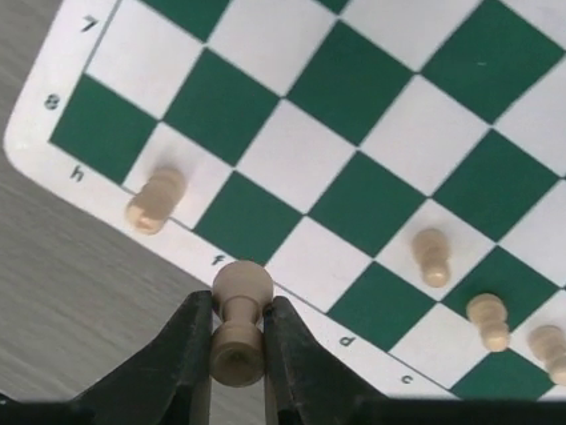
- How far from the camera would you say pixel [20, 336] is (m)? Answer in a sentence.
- I'd estimate 0.297m.
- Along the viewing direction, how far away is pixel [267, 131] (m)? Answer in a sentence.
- I'd estimate 0.239m.
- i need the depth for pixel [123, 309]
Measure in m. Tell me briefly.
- 0.284m from the camera.
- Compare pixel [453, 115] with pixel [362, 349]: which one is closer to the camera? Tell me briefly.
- Pixel [453, 115], it seems.
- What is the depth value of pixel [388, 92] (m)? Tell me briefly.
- 0.229m, roughly.
